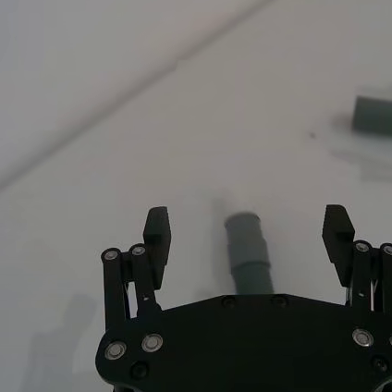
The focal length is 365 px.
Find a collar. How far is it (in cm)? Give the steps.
Pixel: (247, 246)
Edges: (228, 256), (267, 251)
Size in pixels = √((267 − 228)² + (256 − 251)²) = 39 px
Actual size ≈ 2.8 cm
Depth = focal length × actual size / size in pixels = 365 × 2.8 / 39 = 26.2 cm
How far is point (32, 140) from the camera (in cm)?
33.6
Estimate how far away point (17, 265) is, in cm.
27.0
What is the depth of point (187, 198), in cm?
29.7
